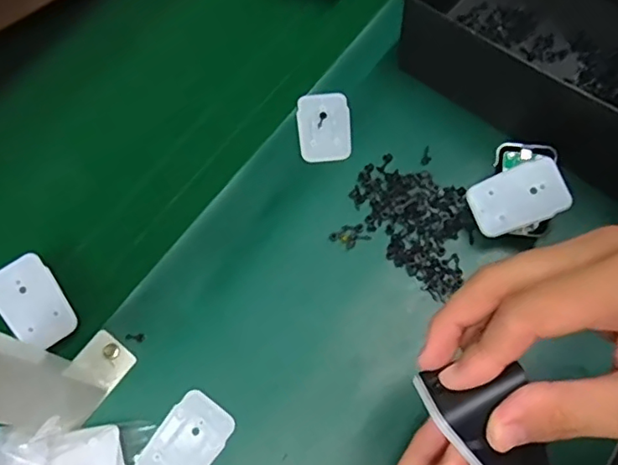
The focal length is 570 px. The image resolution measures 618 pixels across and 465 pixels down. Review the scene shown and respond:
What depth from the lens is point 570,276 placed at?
0.721ft

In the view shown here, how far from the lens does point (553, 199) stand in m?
0.419

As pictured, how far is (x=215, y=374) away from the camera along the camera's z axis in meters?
0.419

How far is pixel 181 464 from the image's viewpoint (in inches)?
15.47

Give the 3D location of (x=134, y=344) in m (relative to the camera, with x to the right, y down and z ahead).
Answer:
(-0.133, 0.085, 0.431)

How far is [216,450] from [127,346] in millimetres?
104

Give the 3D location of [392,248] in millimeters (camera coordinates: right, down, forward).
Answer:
(66, 12, 447)

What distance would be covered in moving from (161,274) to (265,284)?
0.083 metres

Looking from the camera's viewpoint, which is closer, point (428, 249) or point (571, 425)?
point (571, 425)

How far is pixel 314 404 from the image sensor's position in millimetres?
414

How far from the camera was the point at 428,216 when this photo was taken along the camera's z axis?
17.86 inches

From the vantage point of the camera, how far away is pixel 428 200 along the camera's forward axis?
1.501ft

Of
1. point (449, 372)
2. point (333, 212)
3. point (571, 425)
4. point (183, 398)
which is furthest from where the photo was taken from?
point (333, 212)

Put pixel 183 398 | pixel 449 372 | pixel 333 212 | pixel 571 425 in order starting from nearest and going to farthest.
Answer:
pixel 571 425 < pixel 449 372 < pixel 183 398 < pixel 333 212

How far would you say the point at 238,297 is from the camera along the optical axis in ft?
1.440

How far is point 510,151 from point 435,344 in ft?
0.764

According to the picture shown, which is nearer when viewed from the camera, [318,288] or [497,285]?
[497,285]

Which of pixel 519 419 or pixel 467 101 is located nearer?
pixel 519 419

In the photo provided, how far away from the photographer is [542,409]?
0.732 feet

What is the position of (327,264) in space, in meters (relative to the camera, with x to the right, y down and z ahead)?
(0.015, 0.025, 0.449)

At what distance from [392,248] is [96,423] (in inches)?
10.02

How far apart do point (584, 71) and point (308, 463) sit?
1.307 feet

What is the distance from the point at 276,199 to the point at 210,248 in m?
0.067
